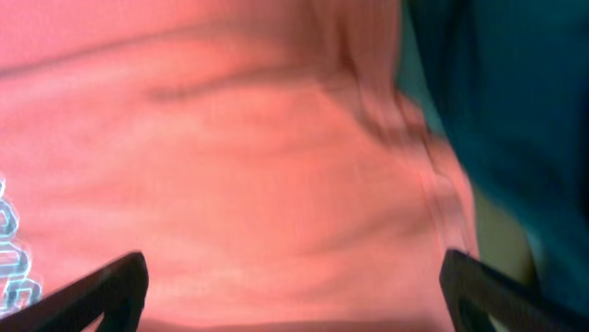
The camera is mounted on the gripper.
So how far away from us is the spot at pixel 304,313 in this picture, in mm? 229 mm
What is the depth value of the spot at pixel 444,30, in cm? 17.5 cm
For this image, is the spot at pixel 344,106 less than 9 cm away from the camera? No
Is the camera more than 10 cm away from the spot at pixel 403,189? Yes
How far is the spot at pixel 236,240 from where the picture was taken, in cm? 22.6 cm
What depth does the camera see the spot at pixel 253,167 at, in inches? 8.5 in
